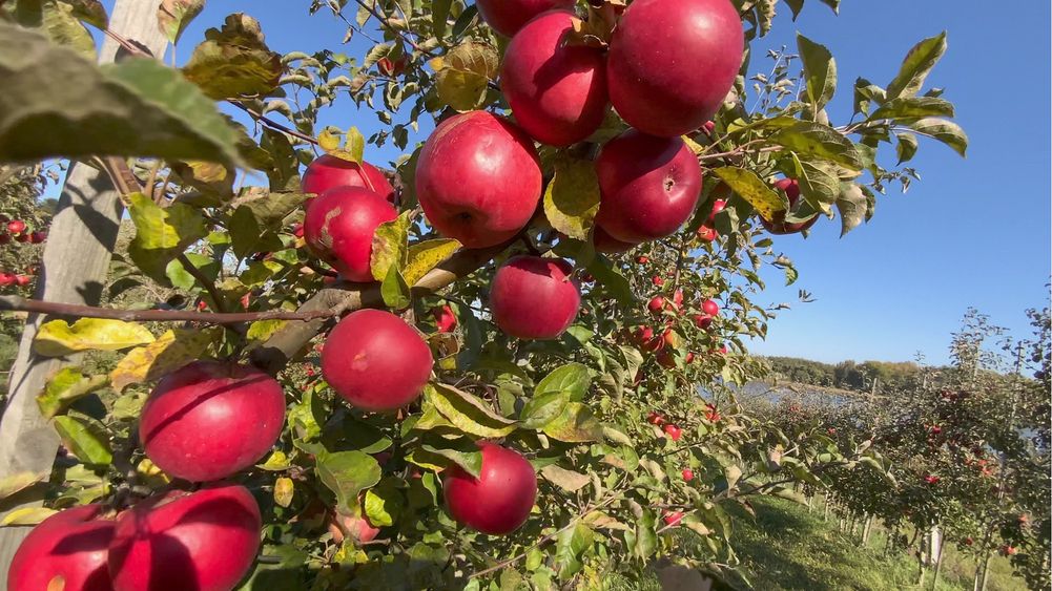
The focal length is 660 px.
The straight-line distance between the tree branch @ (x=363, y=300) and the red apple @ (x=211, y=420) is 4.8 inches.
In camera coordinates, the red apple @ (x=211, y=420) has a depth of 14.3 inches.
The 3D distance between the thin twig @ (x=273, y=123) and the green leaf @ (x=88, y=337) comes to 6.7 inches.
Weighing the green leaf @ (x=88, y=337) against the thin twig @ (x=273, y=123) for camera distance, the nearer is the green leaf.
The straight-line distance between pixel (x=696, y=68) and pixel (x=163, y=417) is 13.6 inches.
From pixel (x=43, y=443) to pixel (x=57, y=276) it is 3.9 inches.
